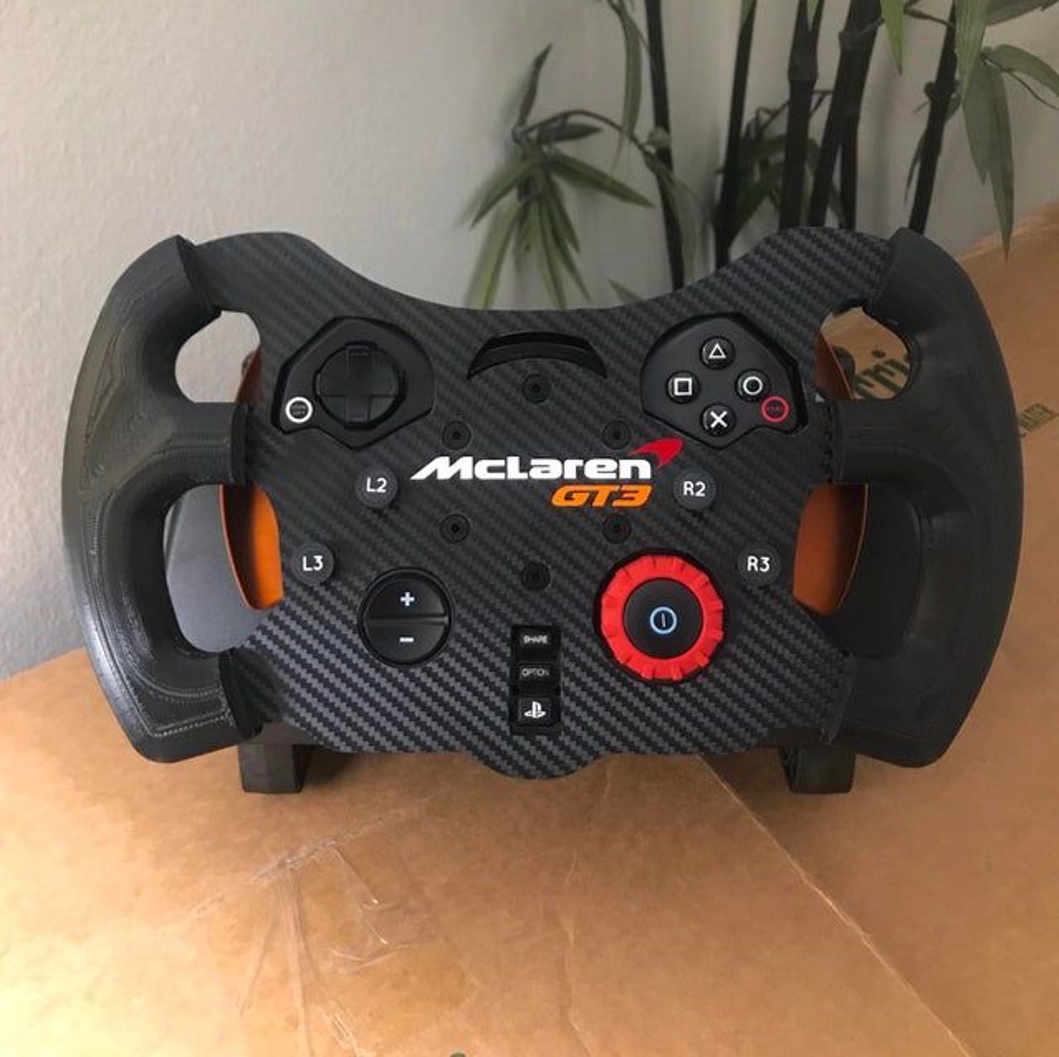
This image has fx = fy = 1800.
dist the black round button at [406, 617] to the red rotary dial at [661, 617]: 3in
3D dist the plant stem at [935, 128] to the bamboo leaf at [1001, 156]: 3in
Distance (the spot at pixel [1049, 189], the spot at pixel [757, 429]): 18in
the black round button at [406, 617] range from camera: 23in
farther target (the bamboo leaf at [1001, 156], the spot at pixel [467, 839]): the bamboo leaf at [1001, 156]
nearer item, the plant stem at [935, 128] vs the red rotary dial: the red rotary dial
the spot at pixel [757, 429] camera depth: 23in
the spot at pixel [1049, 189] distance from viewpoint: 38in
